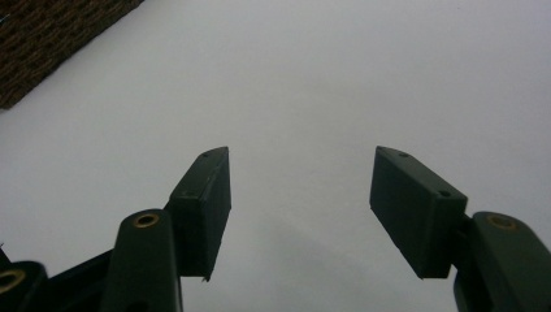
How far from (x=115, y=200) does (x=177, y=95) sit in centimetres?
10.6

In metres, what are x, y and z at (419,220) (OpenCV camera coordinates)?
(0.038, 0.017, 0.075)

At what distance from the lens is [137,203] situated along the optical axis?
21.4 centimetres

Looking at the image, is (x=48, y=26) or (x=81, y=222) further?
(x=48, y=26)

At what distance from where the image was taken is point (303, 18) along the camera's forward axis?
278 millimetres

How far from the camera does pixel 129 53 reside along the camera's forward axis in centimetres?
30.7

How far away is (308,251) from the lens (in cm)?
17.4

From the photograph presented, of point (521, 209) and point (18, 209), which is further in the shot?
point (18, 209)

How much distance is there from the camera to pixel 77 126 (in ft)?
0.88

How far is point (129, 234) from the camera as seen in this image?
61mm

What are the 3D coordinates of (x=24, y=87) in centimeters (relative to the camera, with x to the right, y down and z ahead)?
(-26.9, -7.3, 30.1)

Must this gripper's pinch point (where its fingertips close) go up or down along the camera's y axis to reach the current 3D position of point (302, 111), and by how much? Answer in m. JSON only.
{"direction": "up", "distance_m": 0.042}

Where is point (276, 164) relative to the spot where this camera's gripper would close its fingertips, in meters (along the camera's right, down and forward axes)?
(-0.008, 0.000, 0.095)

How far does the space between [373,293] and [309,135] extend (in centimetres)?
11.1

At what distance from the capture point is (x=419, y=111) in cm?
20.5

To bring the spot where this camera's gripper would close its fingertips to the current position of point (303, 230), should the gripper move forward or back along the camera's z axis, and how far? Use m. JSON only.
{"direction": "forward", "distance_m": 0.068}

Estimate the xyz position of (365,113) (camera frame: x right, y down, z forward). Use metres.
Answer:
(0.069, -0.032, 0.213)

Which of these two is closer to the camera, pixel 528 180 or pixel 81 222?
pixel 528 180

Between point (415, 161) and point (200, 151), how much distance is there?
172 mm

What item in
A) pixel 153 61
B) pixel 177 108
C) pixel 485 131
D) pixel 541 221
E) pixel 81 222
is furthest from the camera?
pixel 153 61

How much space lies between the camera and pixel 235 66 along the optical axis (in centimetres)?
26.4

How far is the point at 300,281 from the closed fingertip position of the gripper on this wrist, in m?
0.09

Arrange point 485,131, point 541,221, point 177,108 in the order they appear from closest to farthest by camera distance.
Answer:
point 541,221 → point 485,131 → point 177,108

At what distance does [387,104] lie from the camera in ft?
0.70

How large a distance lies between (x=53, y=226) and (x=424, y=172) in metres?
0.26

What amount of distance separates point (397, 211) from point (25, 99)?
15.13 inches
